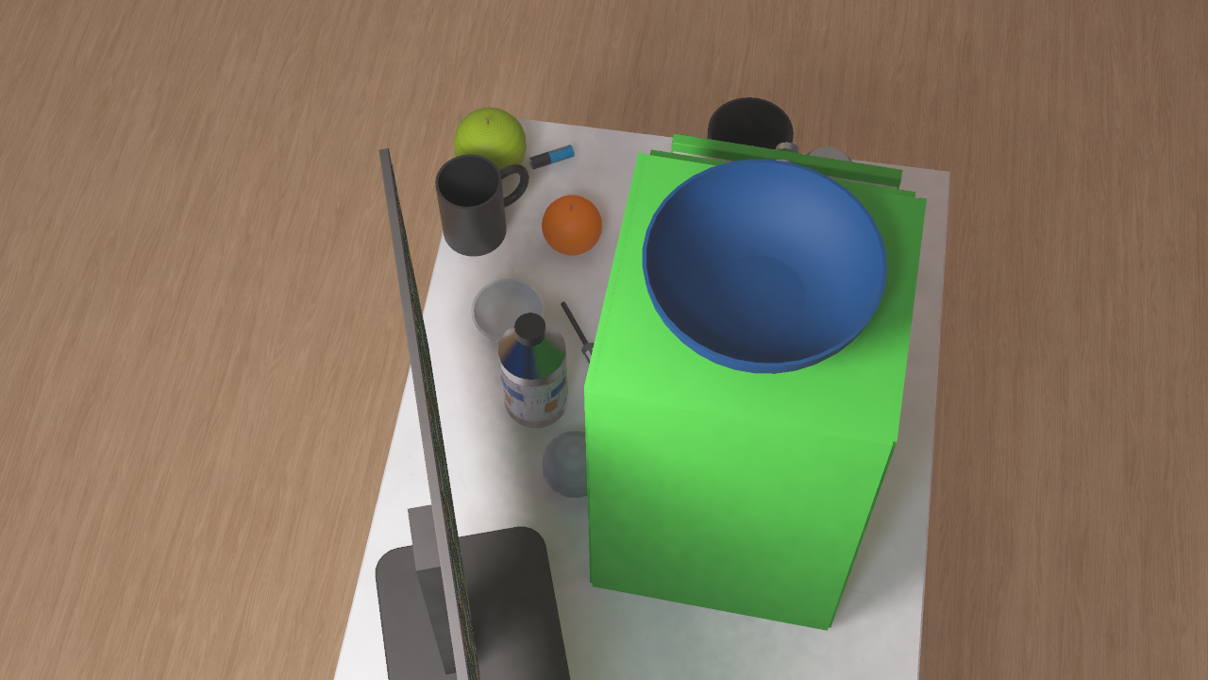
* **the bottle near (533, 371) camera distance:** 1.58 m
* **the mug near (471, 190) camera distance:** 1.78 m
* **the bowl near (504, 306) camera distance:** 1.74 m
* **pixel (422, 185) camera distance:** 2.63 m
* **pixel (395, 211) camera distance:** 1.25 m
